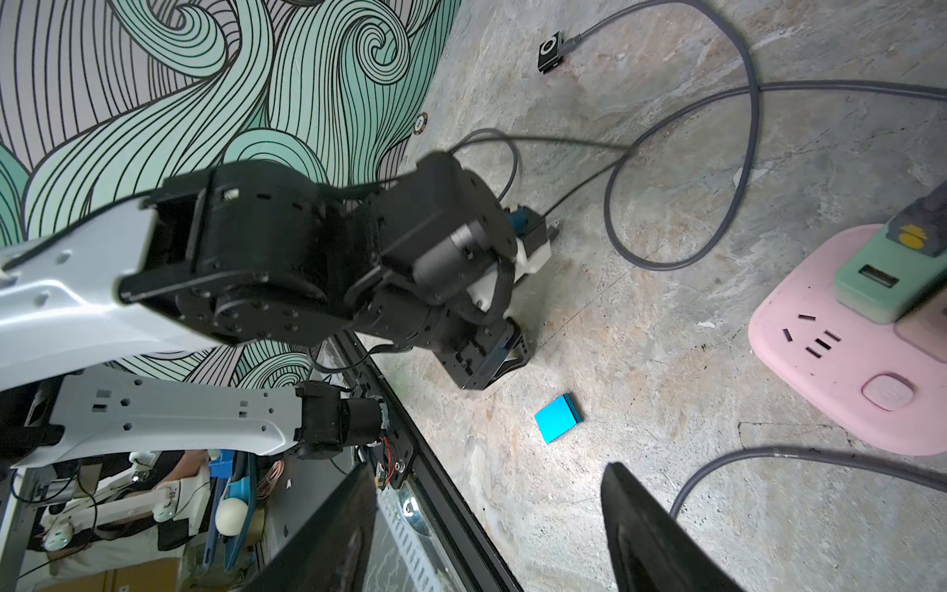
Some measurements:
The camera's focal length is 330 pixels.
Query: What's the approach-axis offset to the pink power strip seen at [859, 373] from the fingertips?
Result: 0.082 meters.
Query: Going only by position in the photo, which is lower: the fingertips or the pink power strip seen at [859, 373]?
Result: The fingertips.
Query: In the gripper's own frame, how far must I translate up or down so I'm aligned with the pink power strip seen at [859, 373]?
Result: Down by 0.029 meters.
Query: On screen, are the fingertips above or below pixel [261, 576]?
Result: Above.
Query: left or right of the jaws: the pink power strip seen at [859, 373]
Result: Right.
